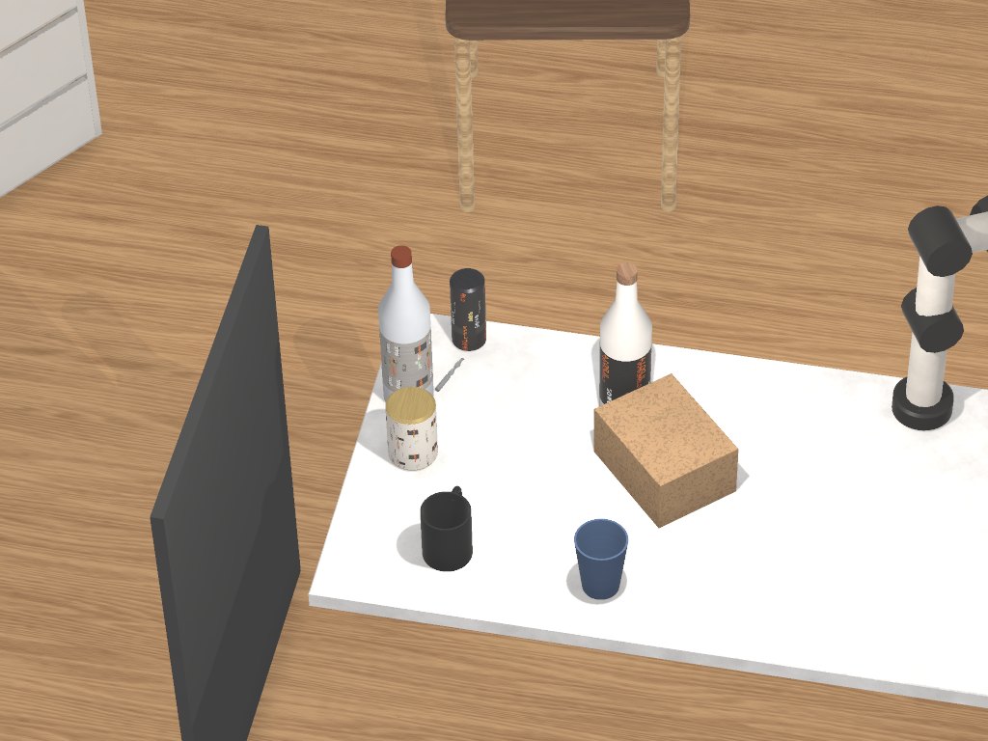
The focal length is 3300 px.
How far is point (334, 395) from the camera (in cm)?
593.1
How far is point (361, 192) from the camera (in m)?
6.29
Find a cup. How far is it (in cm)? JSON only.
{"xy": [600, 557], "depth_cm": 472.1}
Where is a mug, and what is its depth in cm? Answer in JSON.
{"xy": [447, 531], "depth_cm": 468.1}
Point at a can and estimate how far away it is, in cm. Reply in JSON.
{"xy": [411, 427], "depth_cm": 480.7}
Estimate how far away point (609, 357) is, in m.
4.83
